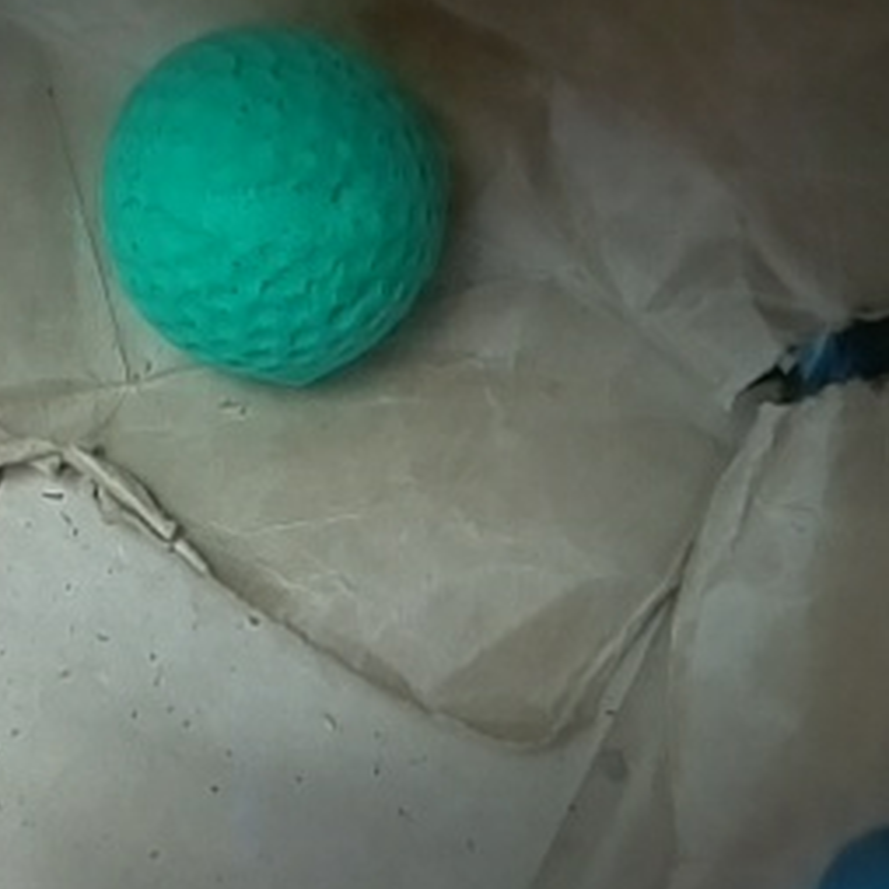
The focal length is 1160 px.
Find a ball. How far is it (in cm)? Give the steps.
Location: (274, 204)
Edges: (105, 144), (438, 264)
Apparent size = √((438 - 105)² + (264 - 144)²) = 354 px
Actual size ≈ 3.9 cm
Depth = focal length × actual size / apparent size = 1160 × 3.9 / 354 = 12.8 cm
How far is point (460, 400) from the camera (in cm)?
14.8
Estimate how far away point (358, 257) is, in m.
0.123
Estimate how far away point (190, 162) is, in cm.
12.2
